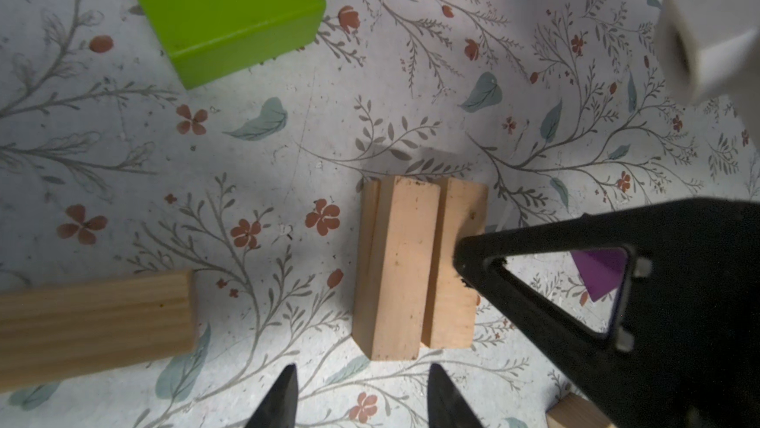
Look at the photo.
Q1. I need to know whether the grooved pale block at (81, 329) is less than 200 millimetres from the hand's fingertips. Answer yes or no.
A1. Yes

